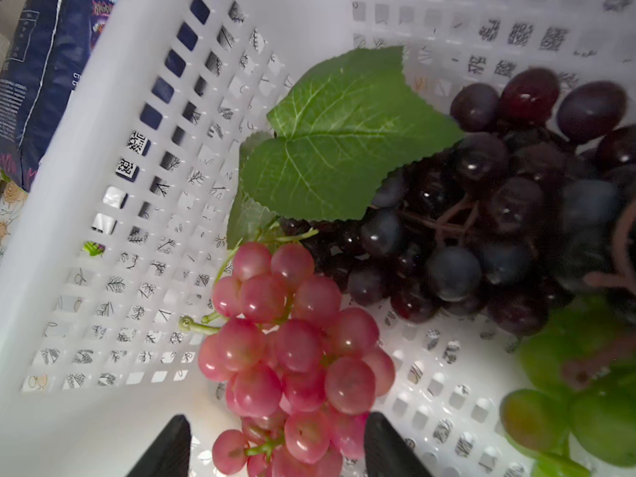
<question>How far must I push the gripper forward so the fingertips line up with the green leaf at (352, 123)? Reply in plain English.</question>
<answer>The fingertips would draw level with the green leaf at (352, 123) after a forward move of 62 millimetres.</answer>
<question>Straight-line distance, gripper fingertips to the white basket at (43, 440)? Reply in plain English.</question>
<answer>From the end effector fingertips to the white basket at (43, 440) it is 100 millimetres.</answer>
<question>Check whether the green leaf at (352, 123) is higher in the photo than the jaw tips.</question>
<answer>Yes.</answer>
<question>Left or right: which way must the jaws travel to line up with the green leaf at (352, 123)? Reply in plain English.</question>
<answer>To line up with the green leaf at (352, 123), the gripper must shift right.</answer>
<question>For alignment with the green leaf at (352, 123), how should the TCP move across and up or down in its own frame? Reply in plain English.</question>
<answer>To line the gripper up with the green leaf at (352, 123) in its own frame, it should move 28 millimetres right and 75 millimetres up.</answer>
